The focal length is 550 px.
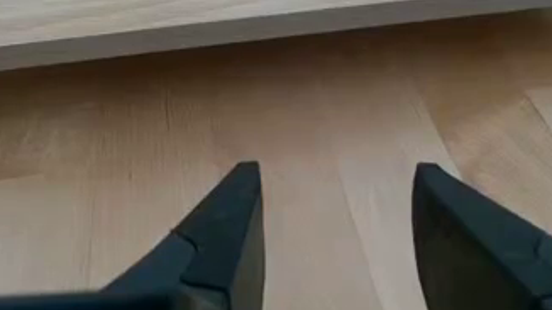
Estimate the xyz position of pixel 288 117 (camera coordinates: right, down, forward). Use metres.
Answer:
(0.006, -0.017, 0.239)

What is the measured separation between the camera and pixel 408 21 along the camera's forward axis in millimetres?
226

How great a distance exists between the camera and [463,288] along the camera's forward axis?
8.0cm

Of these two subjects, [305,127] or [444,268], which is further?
[305,127]

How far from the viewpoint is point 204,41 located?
21.8cm

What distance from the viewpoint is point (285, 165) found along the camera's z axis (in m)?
0.223

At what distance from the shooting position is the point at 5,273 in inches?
7.62

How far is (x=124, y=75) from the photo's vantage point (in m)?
0.258

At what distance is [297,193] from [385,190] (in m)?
0.034

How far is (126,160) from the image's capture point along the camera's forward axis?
0.737 feet

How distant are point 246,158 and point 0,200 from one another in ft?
0.314

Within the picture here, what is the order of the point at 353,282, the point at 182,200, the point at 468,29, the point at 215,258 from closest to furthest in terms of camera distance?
the point at 215,258 < the point at 353,282 < the point at 182,200 < the point at 468,29

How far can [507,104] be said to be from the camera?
24.3 cm

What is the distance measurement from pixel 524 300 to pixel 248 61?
0.213 metres

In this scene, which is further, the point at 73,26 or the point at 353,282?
the point at 73,26

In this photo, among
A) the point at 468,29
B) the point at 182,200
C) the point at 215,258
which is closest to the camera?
the point at 215,258

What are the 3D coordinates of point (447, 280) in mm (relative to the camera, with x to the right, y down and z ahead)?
(27, 19, 86)

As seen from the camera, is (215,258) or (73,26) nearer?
(215,258)

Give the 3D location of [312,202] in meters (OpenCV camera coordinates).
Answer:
(0.014, 0.018, 0.211)

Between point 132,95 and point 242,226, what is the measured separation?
0.184 metres

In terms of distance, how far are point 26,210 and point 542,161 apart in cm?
20.5

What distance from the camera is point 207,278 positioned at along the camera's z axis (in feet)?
0.217
